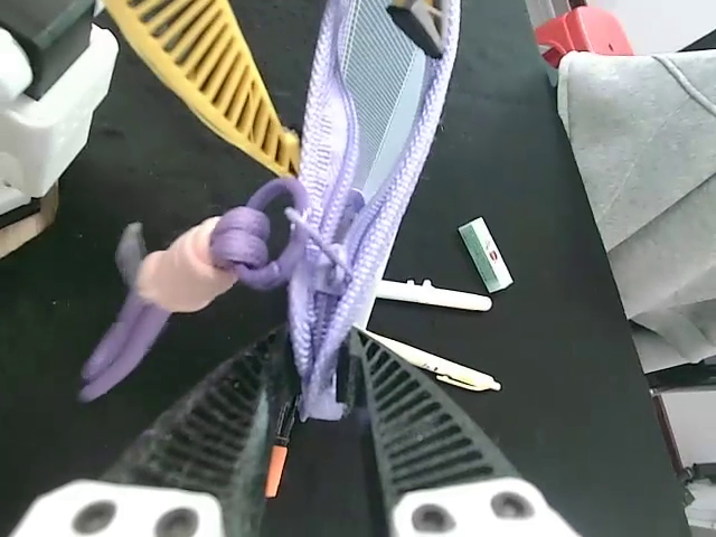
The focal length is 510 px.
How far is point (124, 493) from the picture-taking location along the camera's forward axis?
7.4 cm

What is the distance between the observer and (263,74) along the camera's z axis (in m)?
0.352

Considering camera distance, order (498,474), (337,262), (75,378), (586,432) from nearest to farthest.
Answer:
(498,474) → (337,262) → (75,378) → (586,432)

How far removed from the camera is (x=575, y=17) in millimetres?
1179

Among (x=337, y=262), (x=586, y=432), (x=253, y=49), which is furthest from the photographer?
(x=586, y=432)

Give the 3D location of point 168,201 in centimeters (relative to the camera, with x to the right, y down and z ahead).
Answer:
(-10.5, -3.5, 29.2)

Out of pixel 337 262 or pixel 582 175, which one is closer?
pixel 337 262

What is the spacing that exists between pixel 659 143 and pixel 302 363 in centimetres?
48.0

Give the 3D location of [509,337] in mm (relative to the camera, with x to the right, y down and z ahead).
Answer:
(127, 59, 406)

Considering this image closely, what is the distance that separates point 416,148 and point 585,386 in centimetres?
37.7

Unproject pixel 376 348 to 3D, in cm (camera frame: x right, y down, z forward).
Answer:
(0.6, 2.1, 12.2)

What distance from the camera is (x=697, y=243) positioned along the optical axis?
50.9 centimetres

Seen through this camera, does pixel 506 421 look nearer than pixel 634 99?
Yes

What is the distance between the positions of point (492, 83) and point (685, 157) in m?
0.187

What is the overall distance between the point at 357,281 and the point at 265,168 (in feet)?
0.710

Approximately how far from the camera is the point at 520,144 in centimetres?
48.7

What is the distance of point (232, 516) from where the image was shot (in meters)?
0.077

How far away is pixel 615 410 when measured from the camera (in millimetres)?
450

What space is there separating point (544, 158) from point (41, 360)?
451 mm

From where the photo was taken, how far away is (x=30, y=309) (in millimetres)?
243

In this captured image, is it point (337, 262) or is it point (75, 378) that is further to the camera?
point (75, 378)

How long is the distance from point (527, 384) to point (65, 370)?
32.2 centimetres

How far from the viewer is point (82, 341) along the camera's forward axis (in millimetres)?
251
